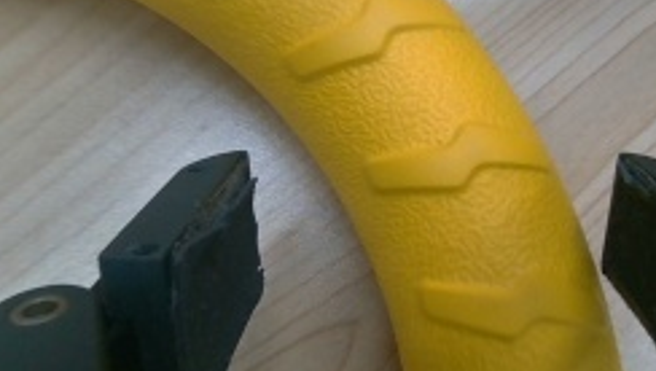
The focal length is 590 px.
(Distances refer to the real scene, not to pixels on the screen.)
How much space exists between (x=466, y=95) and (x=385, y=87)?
14 mm

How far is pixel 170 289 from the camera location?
73mm

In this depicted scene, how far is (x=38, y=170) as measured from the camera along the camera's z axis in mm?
138

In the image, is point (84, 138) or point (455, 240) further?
point (84, 138)

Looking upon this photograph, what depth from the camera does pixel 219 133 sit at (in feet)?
0.458

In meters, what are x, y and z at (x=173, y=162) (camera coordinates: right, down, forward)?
(-0.035, -0.005, 0.138)

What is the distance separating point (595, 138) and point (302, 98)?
0.078 metres

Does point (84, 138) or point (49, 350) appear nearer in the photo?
point (49, 350)

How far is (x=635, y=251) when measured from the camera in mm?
91

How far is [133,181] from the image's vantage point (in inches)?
5.40

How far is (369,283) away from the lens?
0.133 m

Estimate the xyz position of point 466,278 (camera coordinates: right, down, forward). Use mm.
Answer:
(23, 15, 95)

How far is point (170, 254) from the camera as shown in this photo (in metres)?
0.074

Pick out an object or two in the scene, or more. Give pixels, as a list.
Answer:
- yellow ring (458,213)

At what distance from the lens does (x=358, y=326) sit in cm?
13.1

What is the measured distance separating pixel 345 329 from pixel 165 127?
0.062 meters

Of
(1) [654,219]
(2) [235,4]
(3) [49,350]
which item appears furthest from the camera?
(2) [235,4]
